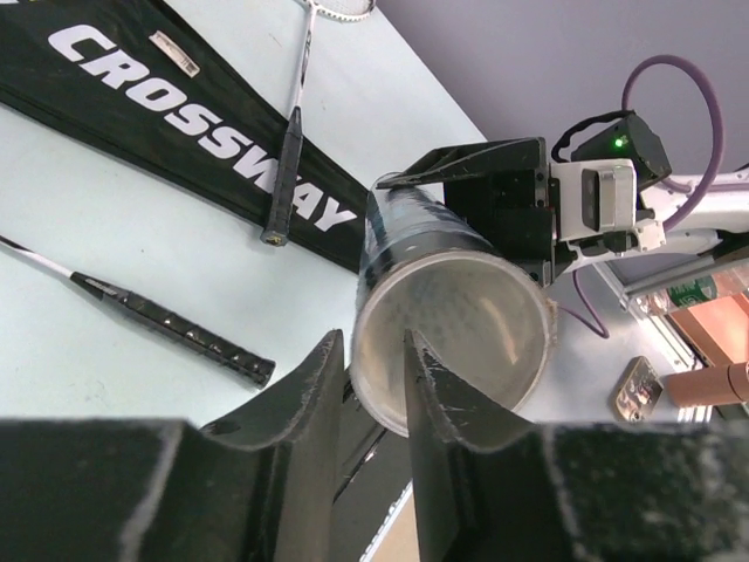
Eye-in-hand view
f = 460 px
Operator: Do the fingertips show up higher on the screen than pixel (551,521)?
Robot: Yes.
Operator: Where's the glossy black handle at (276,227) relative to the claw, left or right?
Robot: Left.
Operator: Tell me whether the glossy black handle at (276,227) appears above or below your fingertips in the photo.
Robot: The glossy black handle at (276,227) appears above the fingertips in the photo.
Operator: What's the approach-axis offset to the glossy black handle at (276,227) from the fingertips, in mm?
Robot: Around 285 mm to go.
